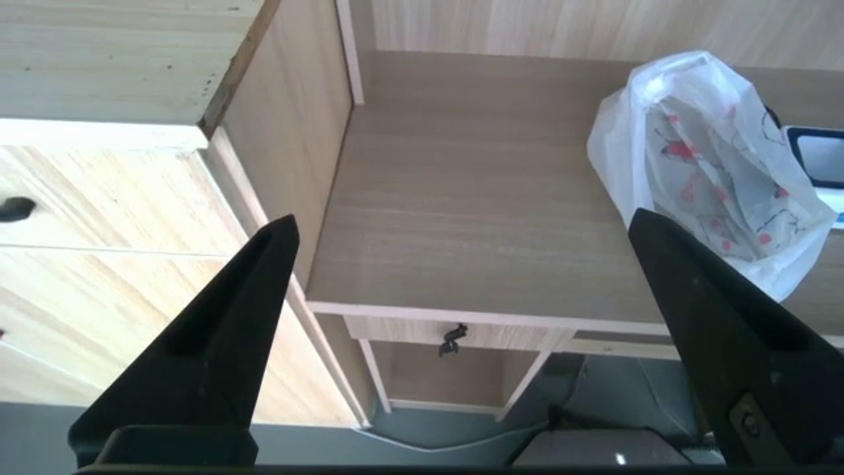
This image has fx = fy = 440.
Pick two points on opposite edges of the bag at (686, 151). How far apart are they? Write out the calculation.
Physical span: about 28.7 cm
Edges: (631, 70), (785, 298)
Apparent span = sqrt((785 - 631)^2 + (298 - 70)^2) = 275 px
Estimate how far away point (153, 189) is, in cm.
30.4
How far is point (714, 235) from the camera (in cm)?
50.6
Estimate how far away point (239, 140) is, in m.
0.300
